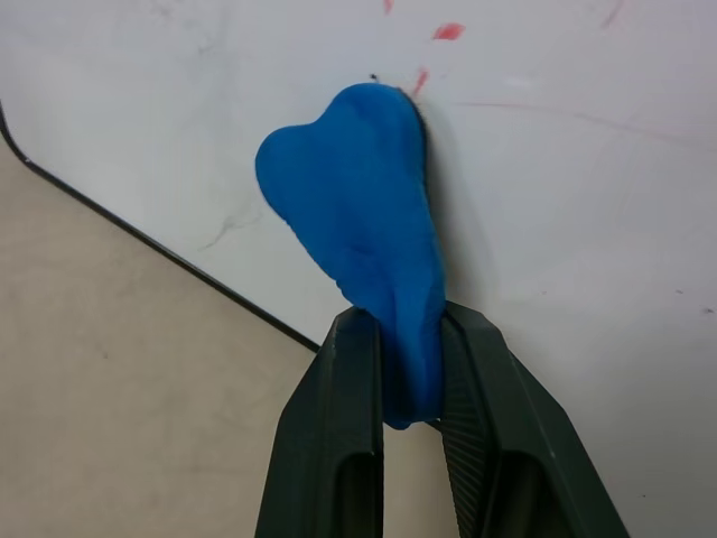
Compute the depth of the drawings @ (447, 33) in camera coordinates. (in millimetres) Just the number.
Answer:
89
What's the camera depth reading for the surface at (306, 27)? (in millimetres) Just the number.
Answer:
101
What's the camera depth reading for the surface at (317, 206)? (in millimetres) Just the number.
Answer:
94
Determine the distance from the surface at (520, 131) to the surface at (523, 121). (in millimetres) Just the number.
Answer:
2
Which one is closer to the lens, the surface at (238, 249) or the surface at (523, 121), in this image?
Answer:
surface at (523, 121)
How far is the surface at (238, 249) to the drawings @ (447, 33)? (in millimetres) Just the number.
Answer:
87
